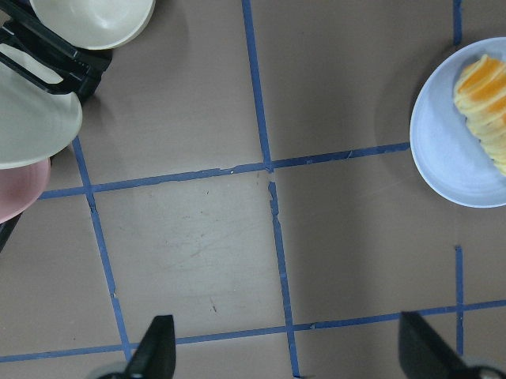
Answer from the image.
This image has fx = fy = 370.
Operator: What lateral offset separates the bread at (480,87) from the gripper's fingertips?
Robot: right by 9.3 inches
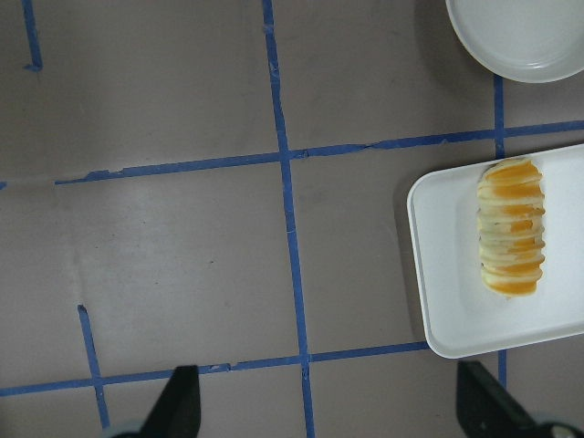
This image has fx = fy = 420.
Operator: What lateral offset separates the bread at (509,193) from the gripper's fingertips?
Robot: right by 8.3 inches
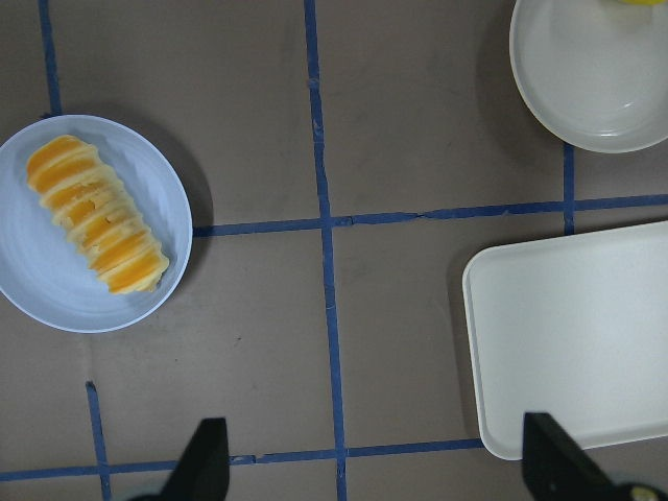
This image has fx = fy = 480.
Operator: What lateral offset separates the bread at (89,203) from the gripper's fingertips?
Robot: left by 9.0 inches
